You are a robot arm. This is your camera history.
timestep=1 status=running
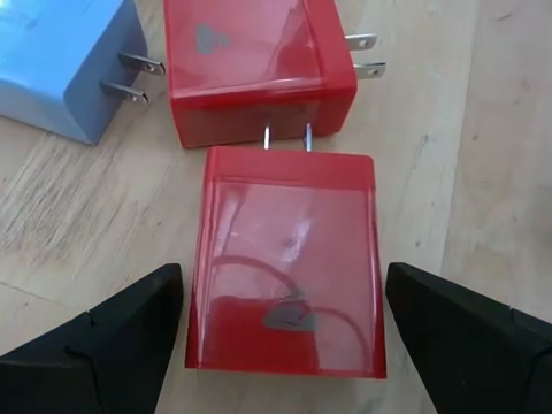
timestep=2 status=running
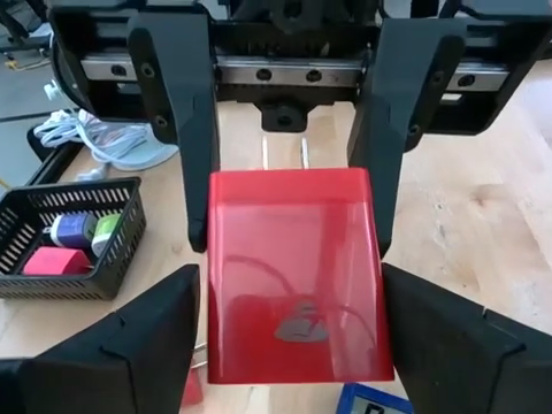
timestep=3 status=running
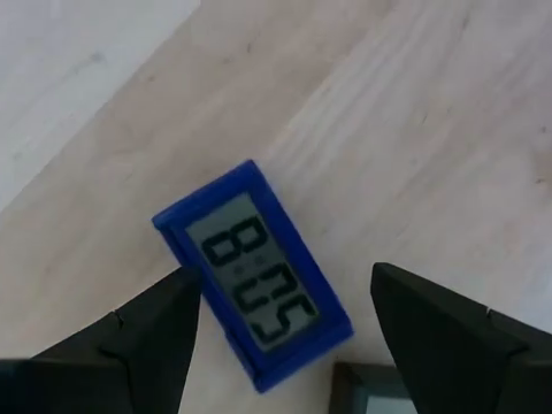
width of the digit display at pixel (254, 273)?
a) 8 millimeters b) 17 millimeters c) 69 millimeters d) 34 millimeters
d
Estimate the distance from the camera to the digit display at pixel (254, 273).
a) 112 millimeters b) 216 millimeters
a
